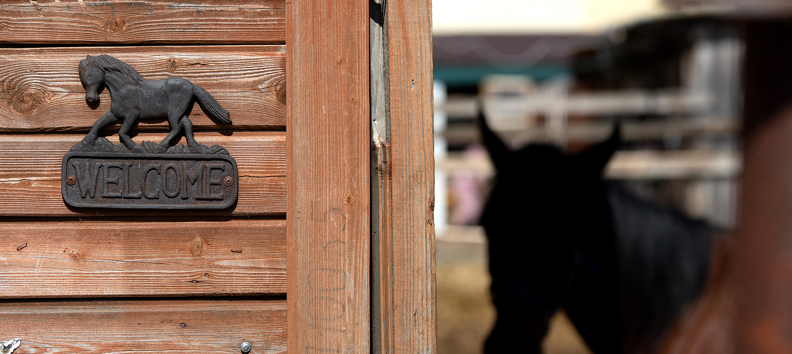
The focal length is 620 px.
Input: Find out if the rusted metal plaque is farther than 14 inches from the camera
Output: Yes.
Input: Based on this photo, what's the distance between the horse figurine on sign at (143, 100) and the cast iron welcome sign at (146, 159)? Give it in inches.
Output: 3.0 inches.
Input: Find the distance between the cast iron welcome sign at (146, 159) and the camera. Give it in inches.
Output: 31.5 inches.
Input: Where along the depth axis is the horse figurine on sign at (143, 100), counting from the camera? Give it in inches.
Output: 31.5 inches.
